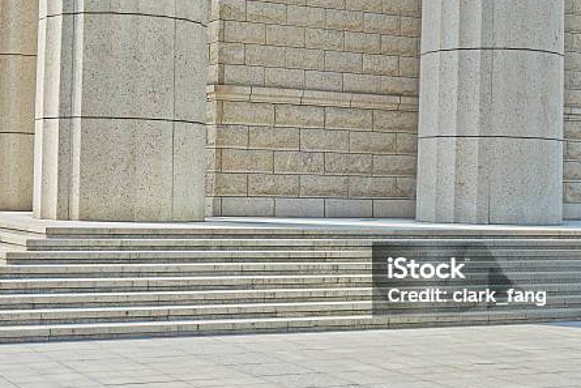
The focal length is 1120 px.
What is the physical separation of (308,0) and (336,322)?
9.00 metres

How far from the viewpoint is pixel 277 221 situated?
53.9 ft

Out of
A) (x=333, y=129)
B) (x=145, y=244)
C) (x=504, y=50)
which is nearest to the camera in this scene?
(x=145, y=244)

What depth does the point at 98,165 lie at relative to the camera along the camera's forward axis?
14255mm

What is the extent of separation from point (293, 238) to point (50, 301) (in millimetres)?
3338

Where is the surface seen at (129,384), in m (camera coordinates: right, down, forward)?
(-1.27, 1.51, 8.87)

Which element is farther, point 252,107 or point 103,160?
point 252,107

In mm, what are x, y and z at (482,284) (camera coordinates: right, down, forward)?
(2368, 1111, 13811)

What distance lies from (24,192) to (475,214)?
7.65m

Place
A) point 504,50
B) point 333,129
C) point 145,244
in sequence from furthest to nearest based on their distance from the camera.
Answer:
point 333,129 → point 504,50 → point 145,244

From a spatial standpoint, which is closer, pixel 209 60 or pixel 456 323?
pixel 456 323

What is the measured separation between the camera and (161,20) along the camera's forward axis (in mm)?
14501

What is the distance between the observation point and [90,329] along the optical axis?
37.1 ft

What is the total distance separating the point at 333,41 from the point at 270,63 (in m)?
1.38

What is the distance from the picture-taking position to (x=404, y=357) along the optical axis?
35.0 feet

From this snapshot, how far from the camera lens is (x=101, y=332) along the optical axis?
11349mm

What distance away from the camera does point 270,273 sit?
42.6 ft

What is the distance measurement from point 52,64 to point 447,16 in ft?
20.8

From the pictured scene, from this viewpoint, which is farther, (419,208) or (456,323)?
(419,208)

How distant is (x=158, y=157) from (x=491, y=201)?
536 cm

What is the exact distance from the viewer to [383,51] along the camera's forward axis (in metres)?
20.9

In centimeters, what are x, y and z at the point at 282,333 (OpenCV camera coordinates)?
(-8, 152, 1217)

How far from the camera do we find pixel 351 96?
66.6 ft
